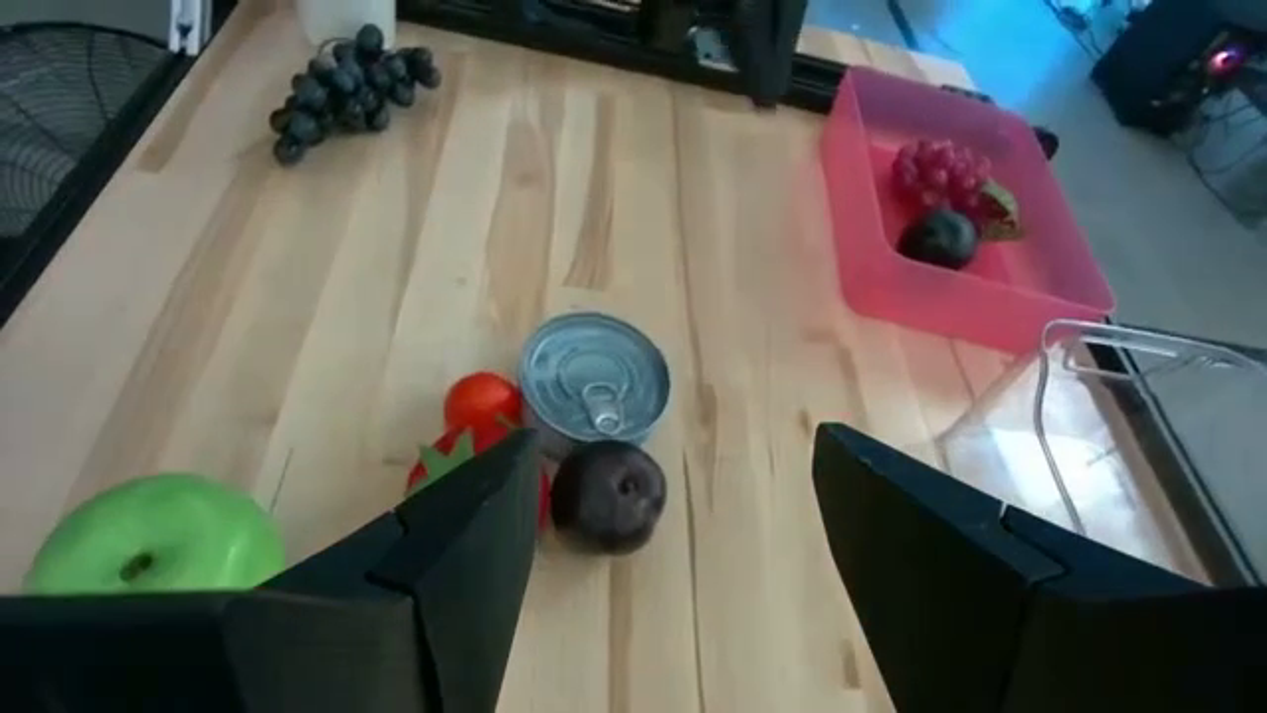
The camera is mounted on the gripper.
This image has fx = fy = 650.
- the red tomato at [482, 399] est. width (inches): 1.0
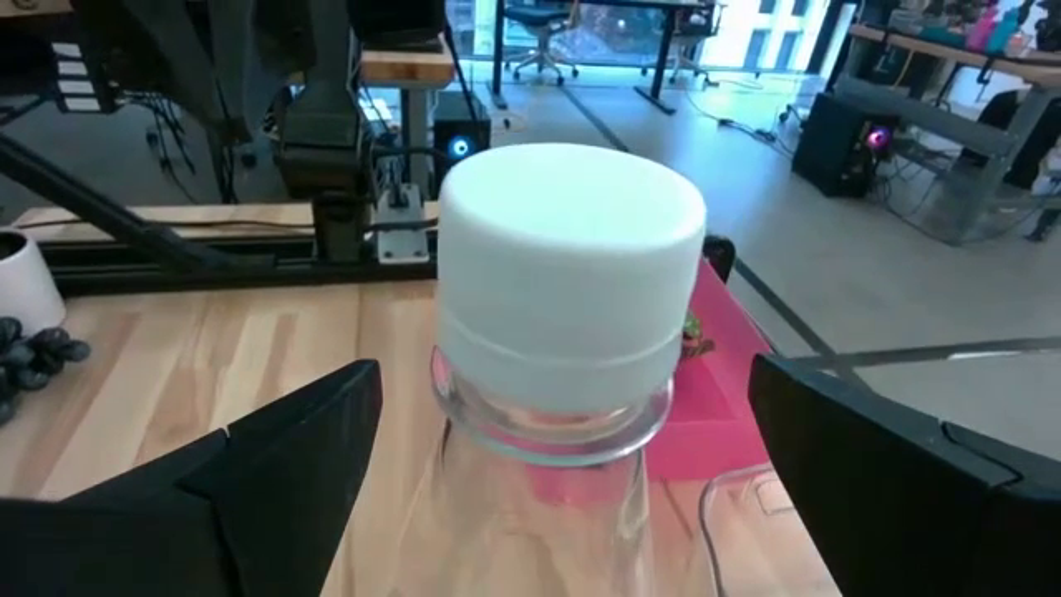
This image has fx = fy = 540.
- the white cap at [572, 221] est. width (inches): 1.0
